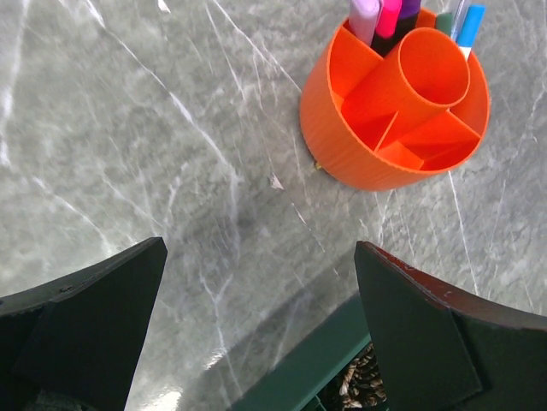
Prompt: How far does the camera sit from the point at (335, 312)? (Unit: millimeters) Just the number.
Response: 323

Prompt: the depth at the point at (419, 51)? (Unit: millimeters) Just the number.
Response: 262

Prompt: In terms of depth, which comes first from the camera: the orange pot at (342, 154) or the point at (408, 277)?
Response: point at (408, 277)

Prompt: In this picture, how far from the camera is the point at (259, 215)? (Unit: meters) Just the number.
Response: 0.314

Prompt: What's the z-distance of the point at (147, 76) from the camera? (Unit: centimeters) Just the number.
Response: 29.9

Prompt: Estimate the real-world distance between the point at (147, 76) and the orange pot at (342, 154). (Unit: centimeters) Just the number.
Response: 18.7

